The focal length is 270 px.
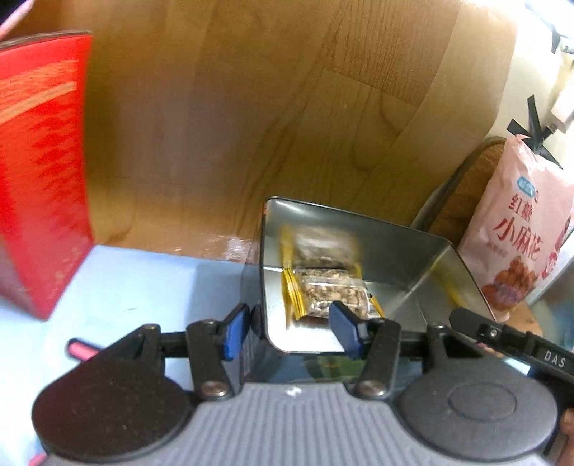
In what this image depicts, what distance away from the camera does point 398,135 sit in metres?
0.209

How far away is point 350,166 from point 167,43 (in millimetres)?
188

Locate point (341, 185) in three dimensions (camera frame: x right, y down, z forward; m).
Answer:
(0.045, -0.058, 0.248)

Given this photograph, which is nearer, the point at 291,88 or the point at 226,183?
the point at 291,88

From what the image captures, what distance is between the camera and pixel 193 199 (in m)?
0.234

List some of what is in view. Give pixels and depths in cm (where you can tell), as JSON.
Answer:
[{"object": "open metal tin", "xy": [377, 247]}, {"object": "pink snack bag", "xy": [520, 229], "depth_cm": 22.5}, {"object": "clear snack packet", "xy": [333, 295]}, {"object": "red box", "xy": [42, 168]}, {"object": "pale blue worktop", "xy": [136, 283], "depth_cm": 19.8}]

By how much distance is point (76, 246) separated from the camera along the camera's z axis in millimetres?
168

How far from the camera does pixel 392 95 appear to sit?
0.591ft

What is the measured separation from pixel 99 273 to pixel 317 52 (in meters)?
0.250

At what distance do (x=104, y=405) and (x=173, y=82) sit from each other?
0.202m

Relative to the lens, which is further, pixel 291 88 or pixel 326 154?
pixel 326 154

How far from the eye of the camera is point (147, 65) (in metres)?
0.142

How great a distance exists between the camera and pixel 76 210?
15.7cm

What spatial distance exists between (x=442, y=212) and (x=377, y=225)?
0.390 ft

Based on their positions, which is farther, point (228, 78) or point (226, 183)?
point (226, 183)

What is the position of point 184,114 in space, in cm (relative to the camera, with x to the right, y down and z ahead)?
(-8.5, -10.2, 17.7)

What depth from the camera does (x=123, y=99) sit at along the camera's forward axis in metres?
0.156

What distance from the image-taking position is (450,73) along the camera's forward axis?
0.161m
